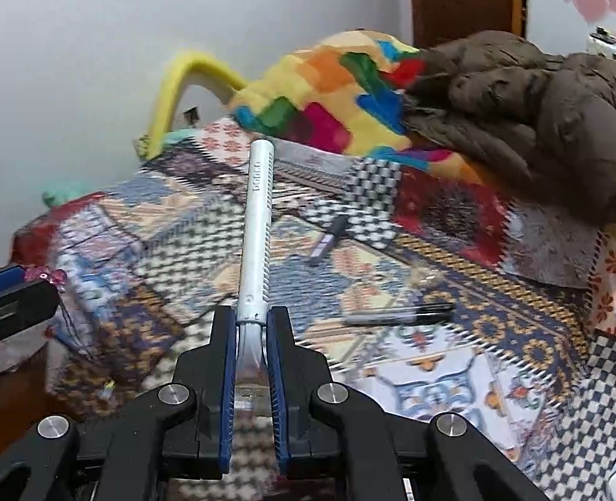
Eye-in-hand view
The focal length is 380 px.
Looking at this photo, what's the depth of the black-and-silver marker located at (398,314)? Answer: Its depth is about 0.447 meters.
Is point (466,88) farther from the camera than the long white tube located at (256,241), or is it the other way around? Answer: Point (466,88) is farther.
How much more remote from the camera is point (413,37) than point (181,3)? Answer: Roughly 1.425 meters farther from the camera.
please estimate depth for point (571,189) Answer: 0.442 meters from the camera.
